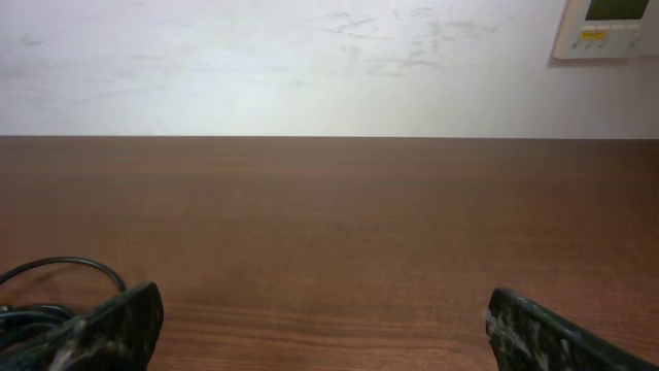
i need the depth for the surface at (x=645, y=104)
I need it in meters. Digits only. 0.56
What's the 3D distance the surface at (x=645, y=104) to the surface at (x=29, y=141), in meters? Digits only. 1.12
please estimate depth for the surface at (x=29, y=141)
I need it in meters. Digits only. 0.64
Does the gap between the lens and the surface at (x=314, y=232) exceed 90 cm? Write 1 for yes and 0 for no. 0
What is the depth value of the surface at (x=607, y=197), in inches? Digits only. 17
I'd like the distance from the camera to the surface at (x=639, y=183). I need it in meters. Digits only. 0.46
